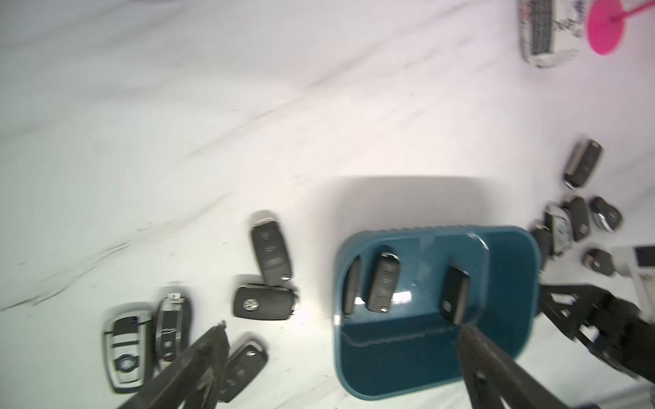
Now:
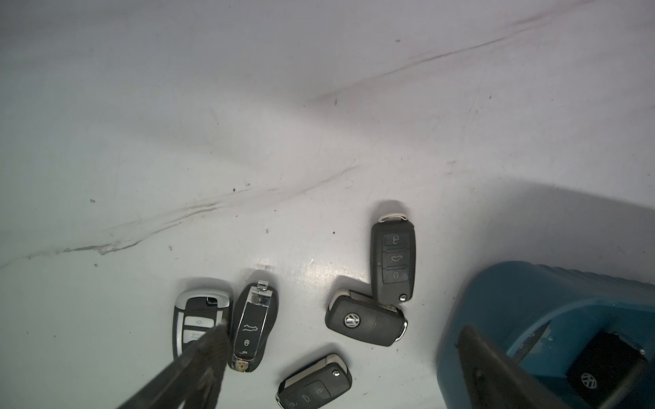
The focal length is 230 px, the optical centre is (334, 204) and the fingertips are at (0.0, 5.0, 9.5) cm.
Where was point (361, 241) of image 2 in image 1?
[246, 244]
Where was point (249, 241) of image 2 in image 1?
[159, 265]
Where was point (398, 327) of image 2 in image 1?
[290, 300]
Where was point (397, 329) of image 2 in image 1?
[289, 302]
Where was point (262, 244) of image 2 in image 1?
[170, 265]
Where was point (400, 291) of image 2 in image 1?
[281, 273]
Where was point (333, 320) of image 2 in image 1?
[236, 308]
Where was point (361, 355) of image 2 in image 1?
[275, 336]
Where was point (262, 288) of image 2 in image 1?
[174, 298]
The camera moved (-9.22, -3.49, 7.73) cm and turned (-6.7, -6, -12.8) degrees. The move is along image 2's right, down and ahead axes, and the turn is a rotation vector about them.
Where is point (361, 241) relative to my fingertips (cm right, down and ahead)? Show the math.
Match in image 1: (246, 244)
Lens distortion: small
Without the rotation = (246, 244) rotated by (6.7, 6, 12.8) degrees = (270, 199)
Parallax in x = 270 - 361 = -91 px
Pixels from centre = 270 - 334 = -64 px
Depth = (focal length * move right - pixels from centre * move ahead) / parallax = (230 * (-9.22) - (-64) * 7.73) / (-91) = (-2120.6 - (-494.72)) / (-91) = -1625.88 / (-91) = 17.9 cm
Right of the camera ≈ 2.1 cm
Down from the camera ≈ 2.7 cm
From the fingertips = (right, down, depth) - fingertips = (2.1, 2.7, 17.9) - (0.0, 5.0, 9.5) = (2.1, -2.3, 8.4) cm
Between the fingers? no
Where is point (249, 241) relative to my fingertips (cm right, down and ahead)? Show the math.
Match in image 1: (159, 265)
Lens distortion: small
Without the rotation = (159, 265) rotated by (6.7, 6, 12.8) degrees = (191, 200)
Parallax in x = 191 - 249 = -58 px
Pixels from centre = 191 - 334 = -143 px
Depth = (focal length * move right - pixels from centre * move ahead) / parallax = (230 * (-9.22) - (-143) * 7.73) / (-58) = (-2120.6 - (-1105.39)) / (-58) = -1015.21 / (-58) = 17.5 cm
Right of the camera ≈ -6.5 cm
Down from the camera ≈ 2.6 cm
From the fingertips = (right, down, depth) - fingertips = (-6.5, 2.6, 17.5) - (0.0, 5.0, 9.5) = (-6.5, -2.4, 8.0) cm
Between the fingers? no
